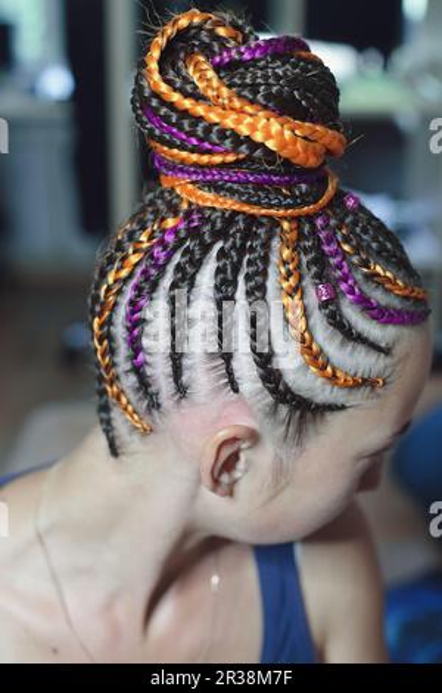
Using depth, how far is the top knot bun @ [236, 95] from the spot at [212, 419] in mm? 206 millimeters.
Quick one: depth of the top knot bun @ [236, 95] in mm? 804 millimeters.
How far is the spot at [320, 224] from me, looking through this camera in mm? 831 millimeters.
